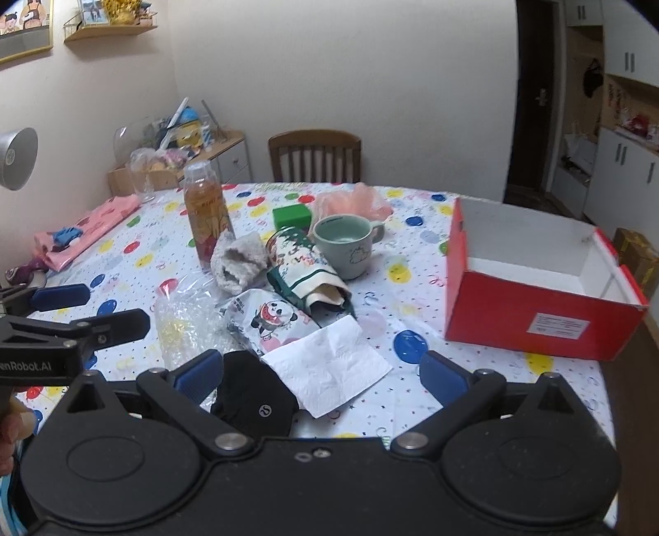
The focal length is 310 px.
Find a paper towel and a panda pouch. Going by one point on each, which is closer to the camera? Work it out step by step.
Paper towel: pixel (330, 365), depth ≈ 31.9 cm
Panda pouch: pixel (259, 319), depth ≈ 35.6 cm
Comparison: 31.9 < 35.6
Closer: paper towel
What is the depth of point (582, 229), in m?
0.381
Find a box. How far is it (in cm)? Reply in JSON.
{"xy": [518, 259], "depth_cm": 45.8}
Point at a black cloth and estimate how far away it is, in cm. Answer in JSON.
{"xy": [255, 400], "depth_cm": 29.1}
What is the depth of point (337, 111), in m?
1.229
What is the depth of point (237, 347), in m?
0.370
